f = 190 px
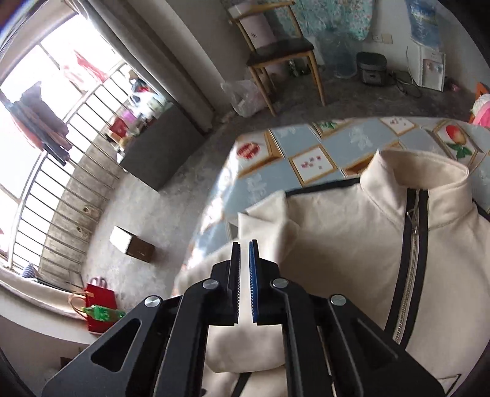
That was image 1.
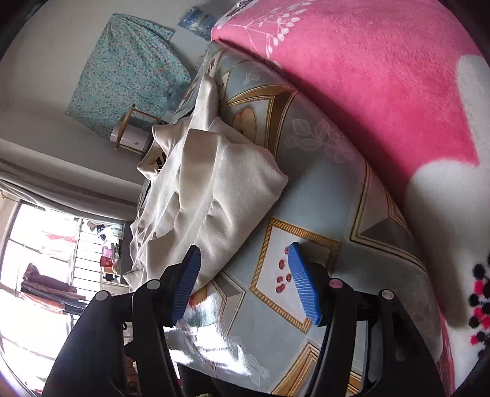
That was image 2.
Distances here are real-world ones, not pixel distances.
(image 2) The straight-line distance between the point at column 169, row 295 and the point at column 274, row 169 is 0.3 feet.
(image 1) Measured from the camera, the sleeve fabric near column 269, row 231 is 0.7 feet away.
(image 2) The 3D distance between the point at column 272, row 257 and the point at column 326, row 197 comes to 0.2 feet.
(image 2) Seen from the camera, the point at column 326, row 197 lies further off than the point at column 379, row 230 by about 0.1 feet.
